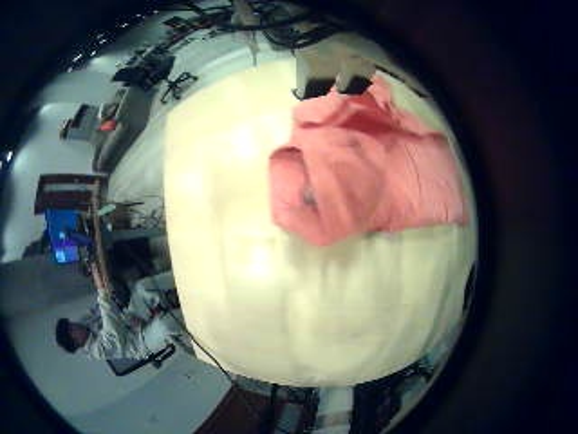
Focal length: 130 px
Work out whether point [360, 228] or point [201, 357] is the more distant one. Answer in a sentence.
Point [201, 357] sits farther back.

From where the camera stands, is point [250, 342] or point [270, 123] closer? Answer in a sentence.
Point [270, 123] is nearer the lens.

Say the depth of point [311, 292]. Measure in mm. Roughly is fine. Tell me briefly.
Looks like 181 mm.

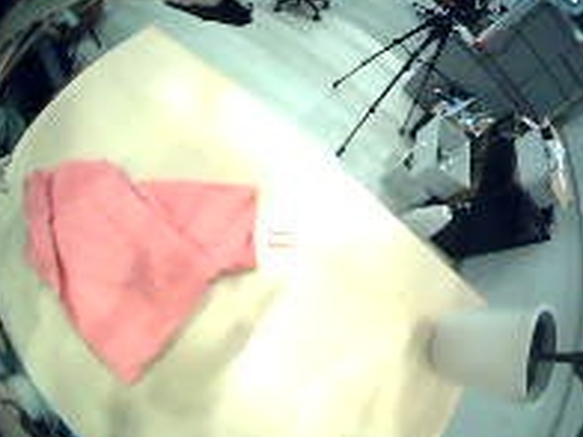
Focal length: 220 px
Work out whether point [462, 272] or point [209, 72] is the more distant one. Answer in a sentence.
Point [462, 272] sits farther back.

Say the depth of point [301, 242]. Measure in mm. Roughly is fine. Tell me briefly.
Looks like 377 mm.

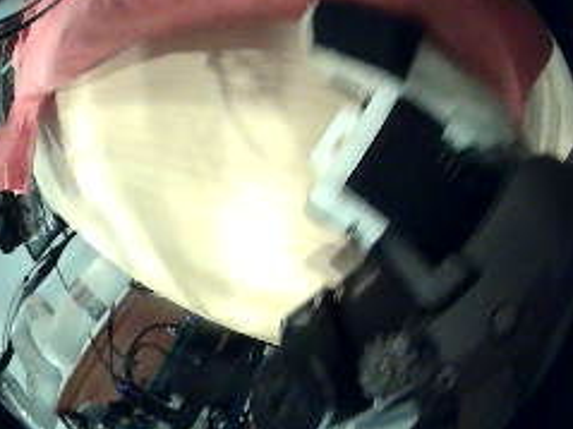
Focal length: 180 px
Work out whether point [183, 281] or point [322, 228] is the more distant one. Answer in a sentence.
Point [183, 281] sits farther back.

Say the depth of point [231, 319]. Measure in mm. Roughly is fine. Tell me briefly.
Looks like 215 mm.

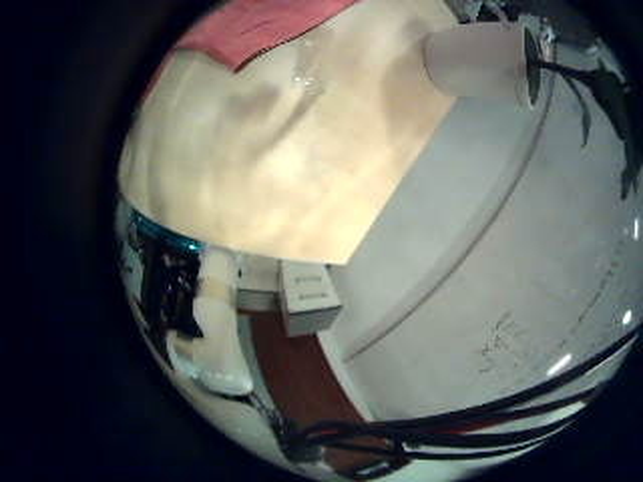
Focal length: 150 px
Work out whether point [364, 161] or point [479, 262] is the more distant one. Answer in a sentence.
Point [479, 262] sits farther back.

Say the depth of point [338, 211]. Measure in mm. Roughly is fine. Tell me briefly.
Looks like 334 mm.

